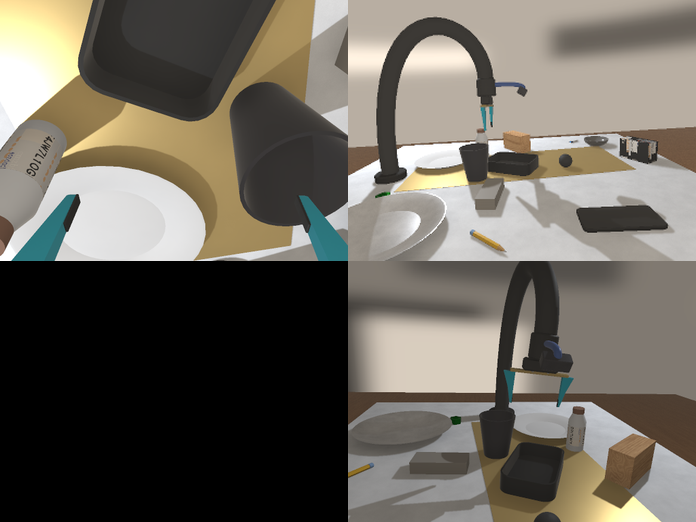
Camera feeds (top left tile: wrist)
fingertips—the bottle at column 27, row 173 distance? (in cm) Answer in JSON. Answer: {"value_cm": 13.7}
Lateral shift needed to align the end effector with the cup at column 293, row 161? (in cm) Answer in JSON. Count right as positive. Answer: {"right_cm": 9.1}
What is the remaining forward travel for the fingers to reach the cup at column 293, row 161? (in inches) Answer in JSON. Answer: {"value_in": 3.9}
